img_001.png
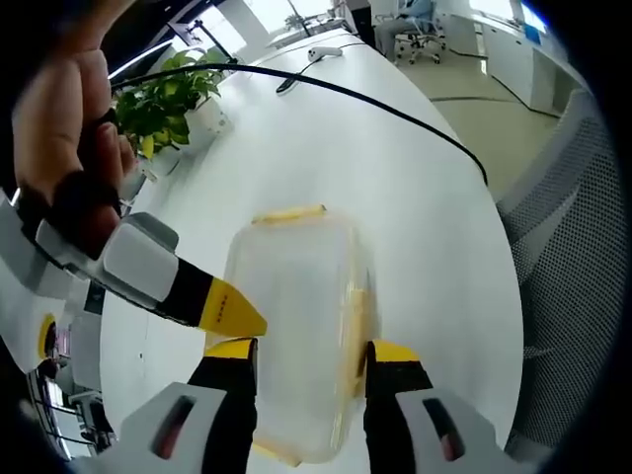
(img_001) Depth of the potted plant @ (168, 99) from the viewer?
0.322 metres
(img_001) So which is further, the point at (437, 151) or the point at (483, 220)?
the point at (437, 151)
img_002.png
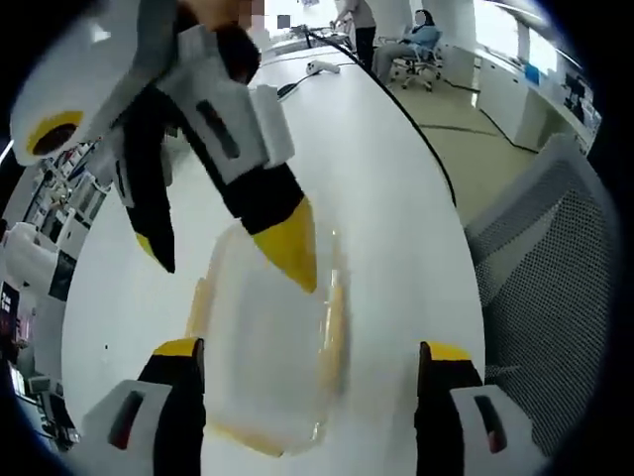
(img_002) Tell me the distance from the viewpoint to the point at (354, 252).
0.221 metres
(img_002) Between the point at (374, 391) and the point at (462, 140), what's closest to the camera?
the point at (374, 391)
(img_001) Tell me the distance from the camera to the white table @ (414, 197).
0.198 metres
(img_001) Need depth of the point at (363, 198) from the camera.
0.221 metres
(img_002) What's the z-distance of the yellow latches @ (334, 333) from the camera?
0.185 metres
